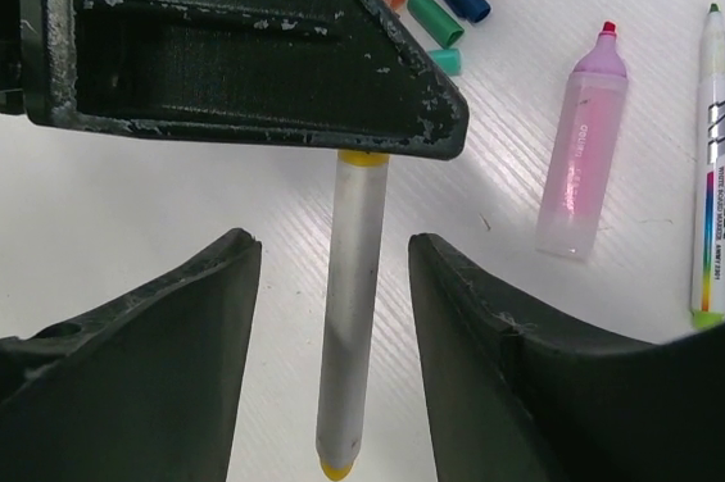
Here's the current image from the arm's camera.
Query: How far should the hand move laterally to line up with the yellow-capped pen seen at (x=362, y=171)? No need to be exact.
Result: Right: 8 mm.
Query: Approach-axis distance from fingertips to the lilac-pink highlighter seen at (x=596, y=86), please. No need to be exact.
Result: 83 mm.
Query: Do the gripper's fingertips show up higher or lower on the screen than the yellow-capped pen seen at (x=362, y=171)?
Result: Lower.
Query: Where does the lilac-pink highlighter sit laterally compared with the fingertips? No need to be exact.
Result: Right: 109 mm.
